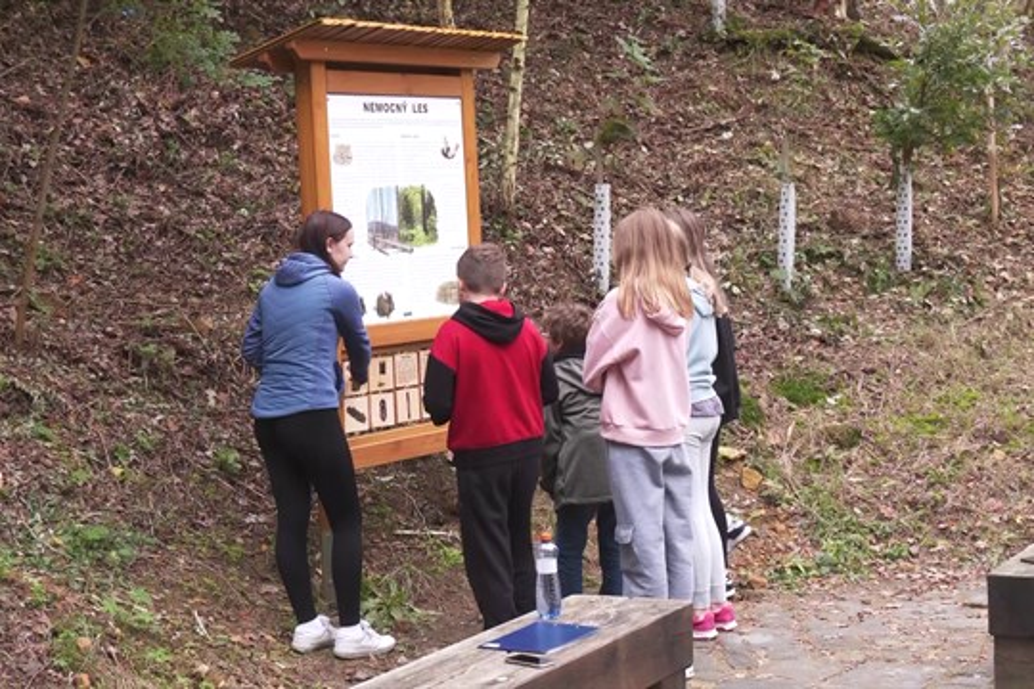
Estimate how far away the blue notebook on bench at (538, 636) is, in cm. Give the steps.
Endpoints: (479, 647), (597, 628)
True size ≈ 37.8 cm
Size in the image = √((597 − 479)² + (647 − 628)²) = 120 px
Focal length ≈ 1370 px
Distance = focal length × true size ÷ size in the image = 1370 × 37.8 ÷ 120 = 431.5 cm
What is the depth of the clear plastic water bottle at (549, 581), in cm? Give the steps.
Endpoints: (546, 531), (549, 619)
True size ≈ 30.0 cm
Size in the image = √((549 − 546)² + (619 − 531)²) = 88 px
Distance = focal length × true size ÷ size in the image = 1370 × 30.0 ÷ 88 = 467.0 cm
